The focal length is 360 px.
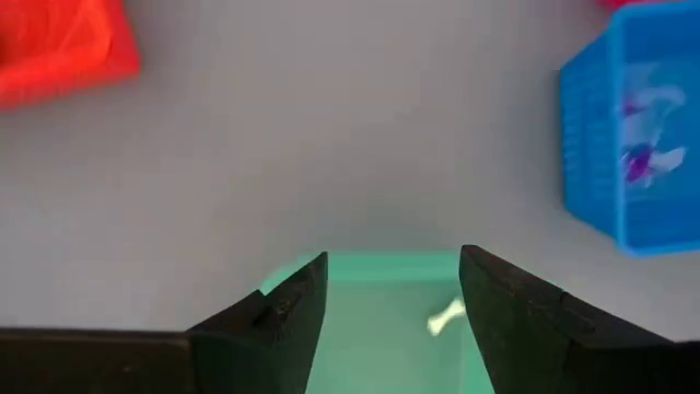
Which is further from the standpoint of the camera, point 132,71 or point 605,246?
point 605,246

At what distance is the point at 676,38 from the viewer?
18.3cm

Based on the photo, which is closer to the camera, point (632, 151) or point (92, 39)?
point (92, 39)

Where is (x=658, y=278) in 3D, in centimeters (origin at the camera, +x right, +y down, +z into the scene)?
(20.3, 5.2, 23.3)

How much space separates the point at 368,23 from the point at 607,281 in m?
0.223

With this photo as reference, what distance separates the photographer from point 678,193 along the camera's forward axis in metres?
0.221

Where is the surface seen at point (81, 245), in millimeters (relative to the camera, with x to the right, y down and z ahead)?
(-155, 26, 200)

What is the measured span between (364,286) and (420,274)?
0.035 meters

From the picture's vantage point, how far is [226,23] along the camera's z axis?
7.62 inches

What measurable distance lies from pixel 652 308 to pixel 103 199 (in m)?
0.351

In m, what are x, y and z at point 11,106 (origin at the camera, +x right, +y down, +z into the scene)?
(-0.182, -0.050, 0.187)

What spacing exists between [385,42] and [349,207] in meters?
0.097

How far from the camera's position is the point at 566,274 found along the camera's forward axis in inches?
8.92

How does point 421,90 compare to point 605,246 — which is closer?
point 421,90

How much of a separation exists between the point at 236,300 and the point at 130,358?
0.187m

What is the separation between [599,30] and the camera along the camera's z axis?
211 mm

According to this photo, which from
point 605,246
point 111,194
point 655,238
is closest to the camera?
point 655,238

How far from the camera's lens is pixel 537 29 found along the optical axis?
208 millimetres

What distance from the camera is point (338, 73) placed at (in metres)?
0.202

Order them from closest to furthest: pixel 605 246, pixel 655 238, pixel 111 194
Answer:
pixel 655 238
pixel 111 194
pixel 605 246

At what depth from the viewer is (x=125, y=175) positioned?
198 mm

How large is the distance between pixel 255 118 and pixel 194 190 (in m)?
0.054

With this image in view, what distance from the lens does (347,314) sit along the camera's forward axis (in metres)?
0.217
